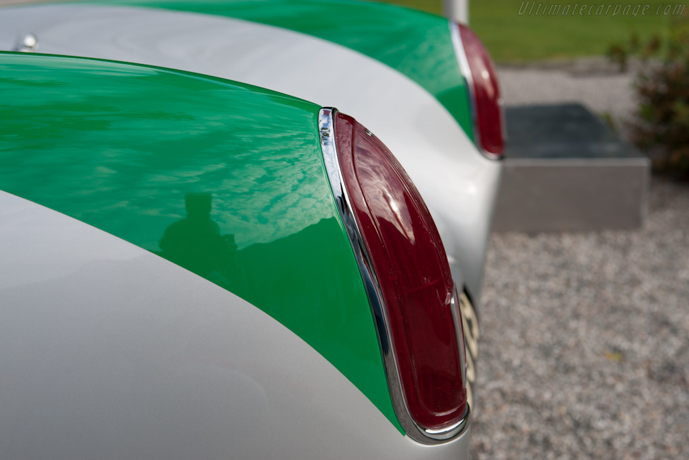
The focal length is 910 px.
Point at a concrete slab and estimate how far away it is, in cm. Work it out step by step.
Location: (569, 173)
Opposite edges: (506, 155), (648, 195)
Size in the image = √((648 - 506)² + (195 - 155)²) = 148 px
Physical size ≈ 32.8 cm
Distance = focal length × physical size / size in the image = 910 × 32.8 / 148 = 201.7 cm
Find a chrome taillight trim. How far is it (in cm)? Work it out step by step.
Location: (376, 292)
Opposite edges: (318, 113), (428, 441)
Size in the image = √((428 - 318)² + (441 - 113)²) = 346 px
Physical size ≈ 26.3 cm
Distance = focal length × physical size / size in the image = 910 × 26.3 / 346 = 69.2 cm
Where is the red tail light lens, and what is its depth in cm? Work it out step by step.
Location: (406, 276)
Opposite edges: (356, 121), (450, 425)
Size in the image = √((450 - 356)² + (425 - 121)²) = 318 px
Physical size ≈ 25.0 cm
Distance = focal length × physical size / size in the image = 910 × 25.0 / 318 = 71.5 cm
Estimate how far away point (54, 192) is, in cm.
65.1
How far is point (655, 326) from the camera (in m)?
1.62
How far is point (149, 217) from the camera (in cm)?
65.1
